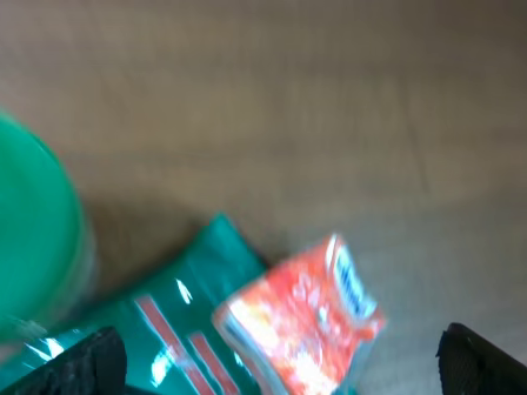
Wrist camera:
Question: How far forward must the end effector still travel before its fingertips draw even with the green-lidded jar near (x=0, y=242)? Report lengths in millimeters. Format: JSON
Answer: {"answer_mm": 14}

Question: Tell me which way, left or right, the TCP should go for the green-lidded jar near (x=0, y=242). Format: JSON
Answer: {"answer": "left"}

